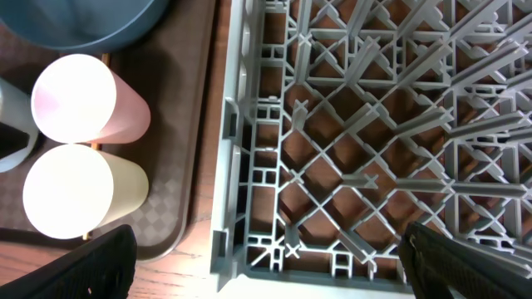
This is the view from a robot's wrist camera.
- Gripper stays still; the pink cup moves. Left or right in the image to align?
- Right.
- would the dark-blue bowl located at 72,26 travel farther from the camera or closer to it on its way to the pink cup?
- Closer.
- Toward the dark-blue bowl located at 72,26, does the pink cup need to move up or down in the image?
- Up.
- Is the dark-blue bowl located at 72,26 to the right or left of the gripper in the image?
- Left.
